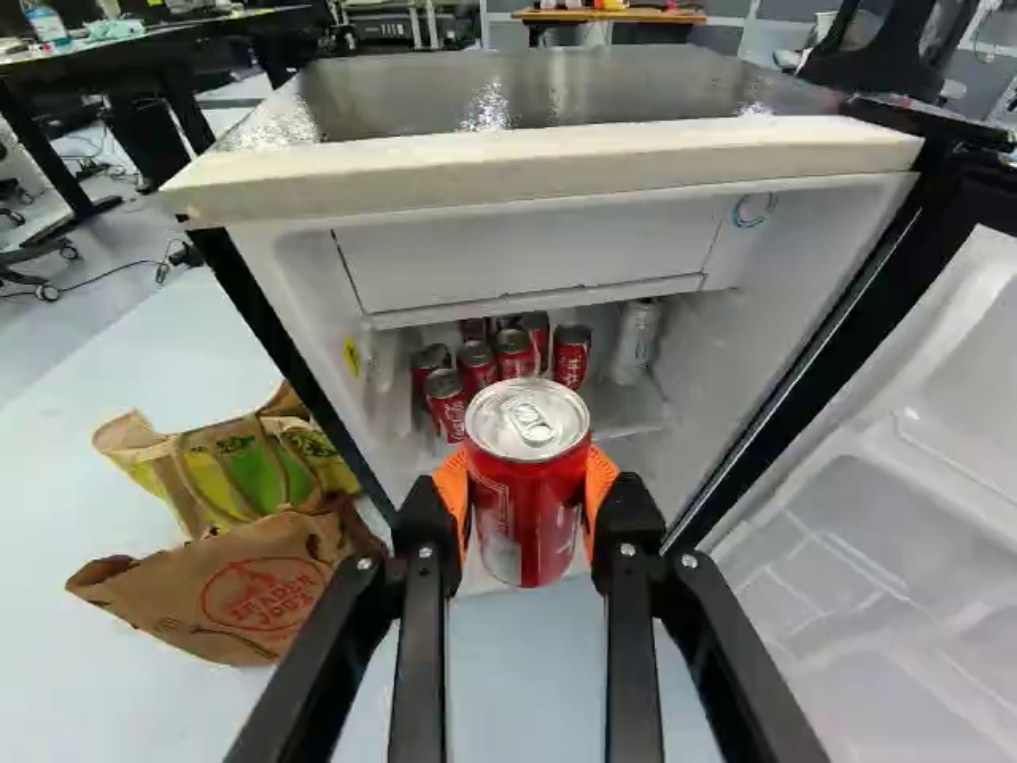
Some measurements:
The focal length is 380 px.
Input: Report the point-to-point distance between the red drink can @ [528, 518] and the fridge @ [556, 169]. Answer in cm.
Output: 17.9
Input: Set the gripper width for the red drink can @ [528, 518]: how wide is it? Answer in cm.
Output: 5.0
Input: Depth of the fridge @ [556, 169] from the viewer? Answer in cm.
Output: 20.1
